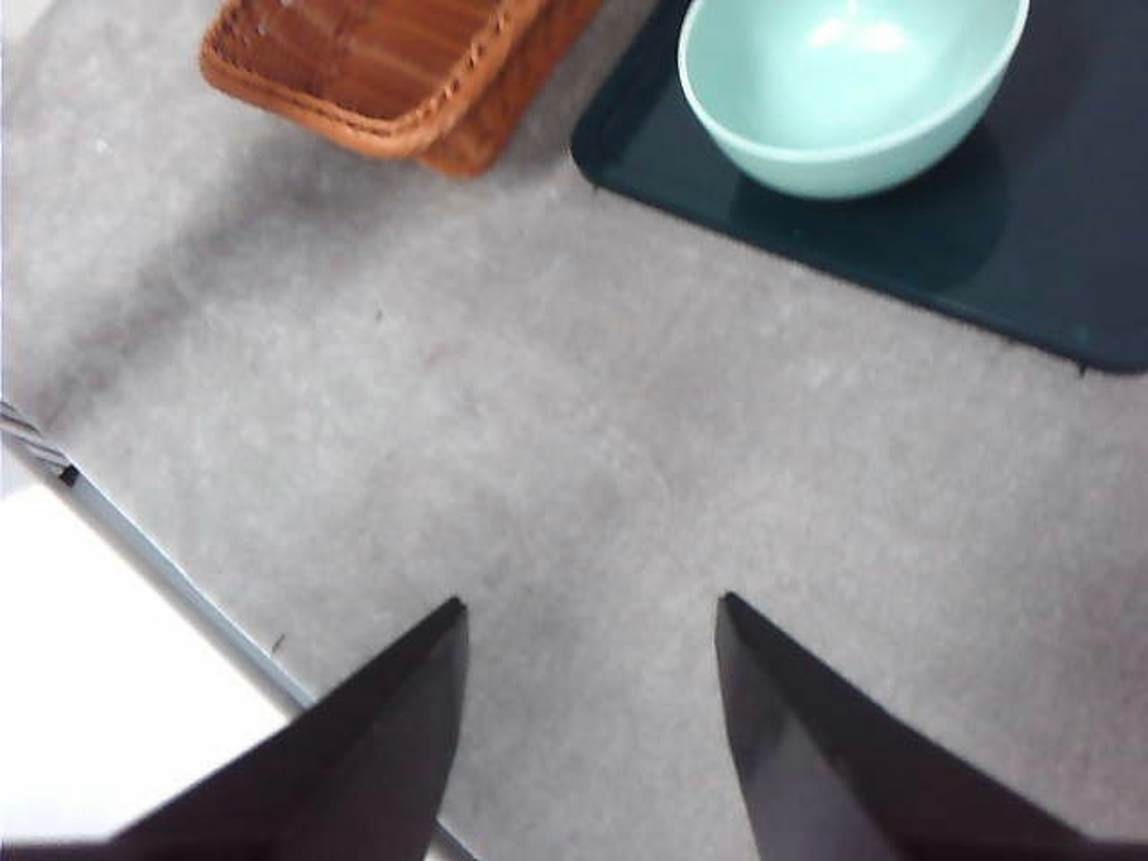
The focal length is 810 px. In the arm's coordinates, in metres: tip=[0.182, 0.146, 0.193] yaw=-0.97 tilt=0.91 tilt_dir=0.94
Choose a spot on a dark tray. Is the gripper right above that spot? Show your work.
Dark tray: at (1017, 237)
Spot straight below the gripper: (793, 738)
Gap right in the image ~ 0.101 m
Gap up in the image ~ 0.167 m
Image right, in the arm's axes = (cos(yaw), sin(yaw)) = (cos(-0.97), sin(-0.97)) = (0.565, -0.825)
Image up, in the arm's axes = (-sin(yaw), cos(yaw)) = (0.825, 0.565)
Move = gap right * image right + gap up * image up = 0.101 * (0.565, -0.825) + 0.167 * (0.825, 0.565) = (0.195, 0.011) m
Goal = tip + move = (0.182, 0.146) + (0.195, 0.011) = (0.377, 0.157) m
Distance to move = sqrt(0.195**2 + 0.011**2) = 0.195 m
Lined up (within 0.02 m)? 0.195 >= 0.02, so no
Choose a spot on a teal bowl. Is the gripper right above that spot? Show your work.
Teal bowl: at (831, 97)
Spot straight below the gripper: (793, 738)
Gap right in the image ~ 0.047 m
Gap up in the image ~ 0.253 m
Image right, in the arm's axes = (cos(yaw), sin(yaw)) = (cos(-0.97), sin(-0.97)) = (0.565, -0.825)
Image up, in the arm's axes = (-sin(yaw), cos(yaw)) = (0.825, 0.565)
Move = gap right * image right + gap up * image up = 0.047 * (0.565, -0.825) + 0.253 * (0.825, 0.565) = (0.235, 0.104) m
Goal = tip + move = (0.182, 0.146) + (0.235, 0.104) = (0.417, 0.250) m
Distance to move = sqrt(0.235**2 + 0.104**2) = 0.257 m
Lined up (within 0.02 m)? 0.257 >= 0.02, so no
